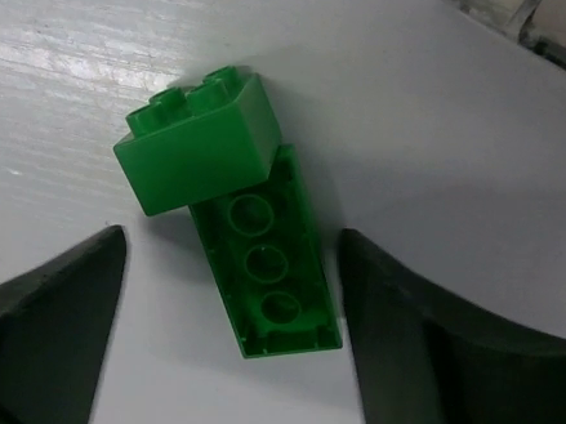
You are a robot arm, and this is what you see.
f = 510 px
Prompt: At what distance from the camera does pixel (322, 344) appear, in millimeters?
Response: 158 millimeters

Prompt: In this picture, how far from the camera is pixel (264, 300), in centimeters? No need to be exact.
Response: 15 centimeters

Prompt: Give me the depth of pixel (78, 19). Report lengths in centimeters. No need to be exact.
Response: 13 centimeters

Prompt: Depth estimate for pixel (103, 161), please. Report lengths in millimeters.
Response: 149 millimeters

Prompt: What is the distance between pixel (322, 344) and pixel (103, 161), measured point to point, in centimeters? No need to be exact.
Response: 9 centimeters

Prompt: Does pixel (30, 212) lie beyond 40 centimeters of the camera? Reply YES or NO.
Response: NO

